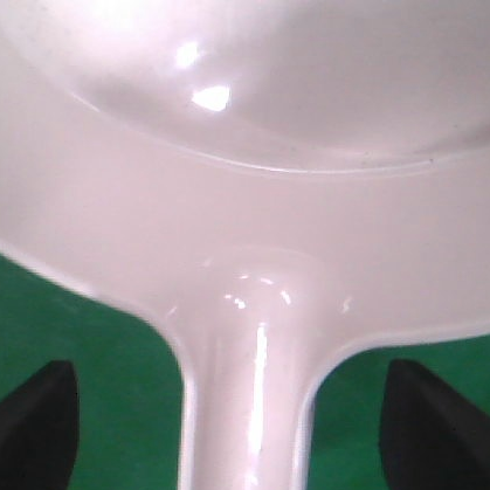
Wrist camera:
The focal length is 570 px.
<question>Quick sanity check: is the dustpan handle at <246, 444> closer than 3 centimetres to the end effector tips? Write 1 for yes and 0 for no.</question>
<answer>1</answer>
